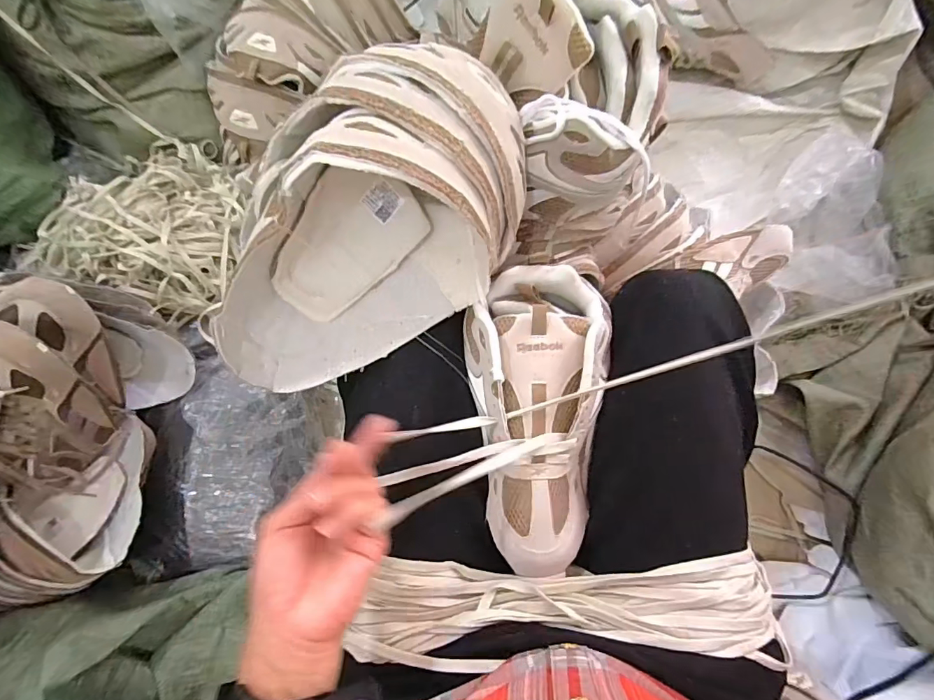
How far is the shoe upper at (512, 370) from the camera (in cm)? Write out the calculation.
Edge pixels: (537, 264), (537, 577)
Real size ~ 24.4 cm
Apparent size = 577 - 264 = 313 px
Focal length ~ 470 px
Distance = focal length * real size / apparent size = 470 * 24.4 / 313 = 36.6 cm
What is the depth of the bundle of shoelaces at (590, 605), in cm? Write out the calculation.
Edge pixels: (345, 634), (781, 628)
Real size ~ 32.4 cm
Apparent size = sqrt((781 - 345)**2 + (634 - 628)**2) = 436 px
Distance = focal length * real size / apparent size = 470 * 32.4 / 436 = 34.9 cm
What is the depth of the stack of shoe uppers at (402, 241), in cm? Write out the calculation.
Edge pixels: (369, 47), (369, 363)
Real size ~ 22.7 cm
Apparent size = 363 - 47 = 316 px
Distance = focal length * real size / apparent size = 470 * 22.7 / 316 = 33.8 cm
